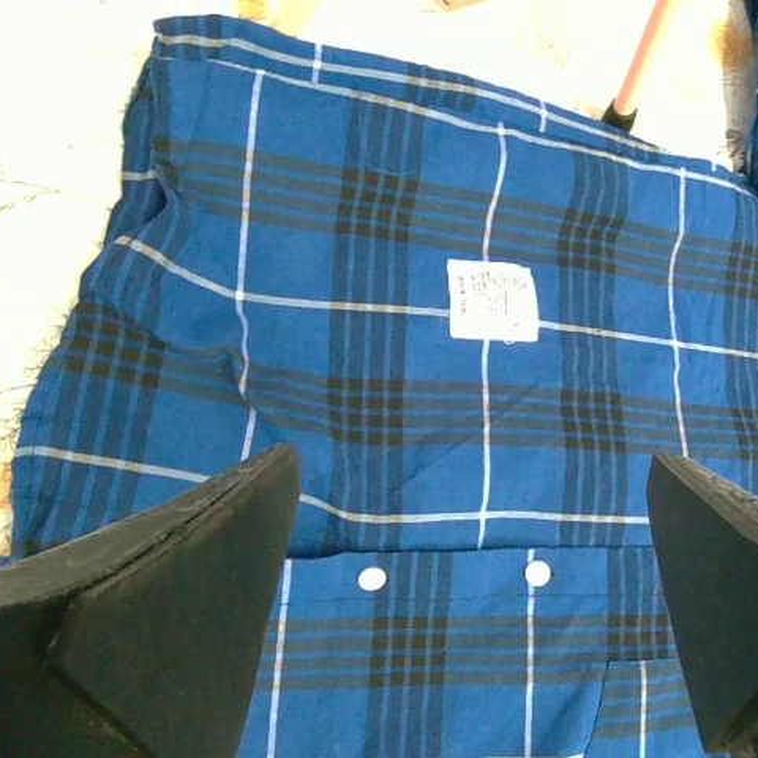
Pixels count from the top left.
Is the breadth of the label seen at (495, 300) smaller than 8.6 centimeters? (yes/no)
yes

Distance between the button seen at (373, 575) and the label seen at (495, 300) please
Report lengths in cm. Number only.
15.5

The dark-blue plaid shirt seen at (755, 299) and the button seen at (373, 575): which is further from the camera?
dark-blue plaid shirt

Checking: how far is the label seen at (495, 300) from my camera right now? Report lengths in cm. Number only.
36.7

